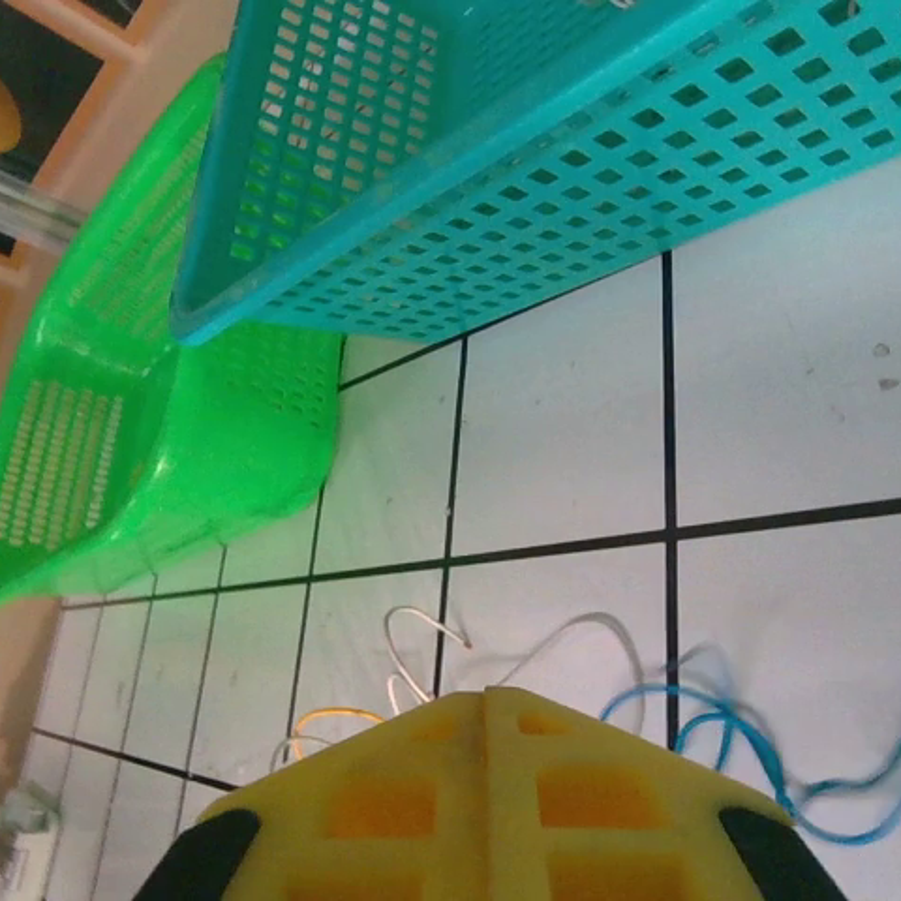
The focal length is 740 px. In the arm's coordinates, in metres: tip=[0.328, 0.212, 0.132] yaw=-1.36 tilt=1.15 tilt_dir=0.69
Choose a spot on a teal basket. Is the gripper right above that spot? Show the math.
Teal basket: at (423, 167)
Spot straight below the gripper: (865, 775)
Gap right in the image ~ -0.025 m
Gap up in the image ~ 0.128 m
Image right, in the arm's axes = (cos(yaw), sin(yaw)) = (cos(-1.36), sin(-1.36)) = (0.209, -0.978)
Image up, in the arm's axes = (-sin(yaw), cos(yaw)) = (0.978, 0.209)
Move = gap right * image right + gap up * image up = -0.025 * (0.209, -0.978) + 0.128 * (0.978, 0.209) = (0.120, 0.051) m
Goal = tip + move = (0.328, 0.212) + (0.120, 0.051) = (0.448, 0.263) m
Length of the move = sqrt(0.120**2 + 0.051**2) = 0.130 m
Lined up (within 0.02 m)? 0.130 >= 0.02, so no
